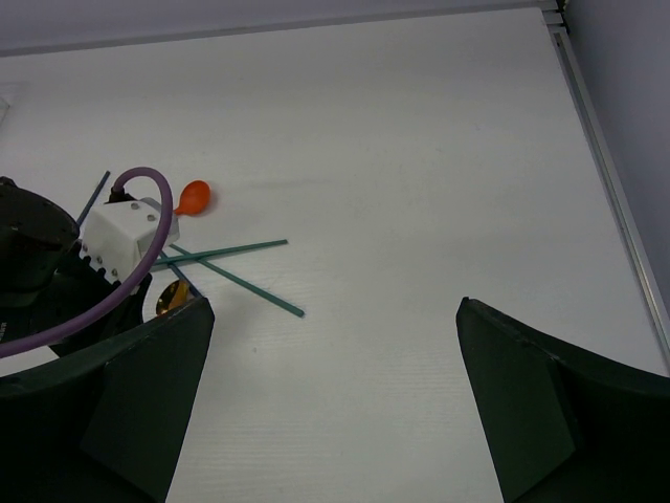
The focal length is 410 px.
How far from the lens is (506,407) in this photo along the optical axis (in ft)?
0.340

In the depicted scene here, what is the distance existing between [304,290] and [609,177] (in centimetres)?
38.7

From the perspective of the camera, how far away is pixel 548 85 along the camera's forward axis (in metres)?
0.532

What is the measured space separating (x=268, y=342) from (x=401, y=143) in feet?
0.947

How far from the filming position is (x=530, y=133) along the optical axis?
1.659ft

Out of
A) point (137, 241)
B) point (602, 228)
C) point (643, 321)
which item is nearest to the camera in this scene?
point (137, 241)

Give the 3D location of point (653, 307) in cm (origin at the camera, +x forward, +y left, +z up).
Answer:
(42.1, -33.3, -6.0)

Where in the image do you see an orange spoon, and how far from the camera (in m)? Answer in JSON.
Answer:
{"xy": [194, 195], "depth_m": 0.486}

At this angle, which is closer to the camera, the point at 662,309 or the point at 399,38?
the point at 662,309

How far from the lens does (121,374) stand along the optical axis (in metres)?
0.090

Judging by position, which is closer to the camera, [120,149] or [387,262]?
[387,262]

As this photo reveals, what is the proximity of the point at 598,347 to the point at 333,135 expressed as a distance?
14.85 inches

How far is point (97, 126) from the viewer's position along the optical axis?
0.569 meters

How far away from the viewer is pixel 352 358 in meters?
0.416

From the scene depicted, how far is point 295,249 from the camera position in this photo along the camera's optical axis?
1.538 ft

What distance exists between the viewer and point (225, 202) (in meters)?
0.501

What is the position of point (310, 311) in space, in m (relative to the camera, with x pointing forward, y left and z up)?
(0.439, 0.022, -0.066)

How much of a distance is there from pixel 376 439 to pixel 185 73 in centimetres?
54.3
